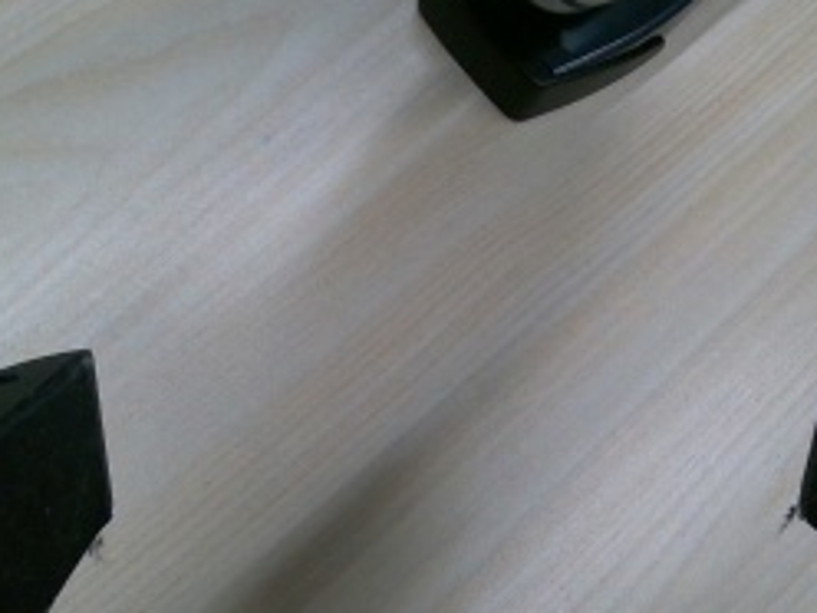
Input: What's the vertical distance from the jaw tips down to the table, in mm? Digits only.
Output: 53
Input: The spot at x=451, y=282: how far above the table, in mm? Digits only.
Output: 0
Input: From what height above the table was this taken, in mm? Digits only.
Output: 160
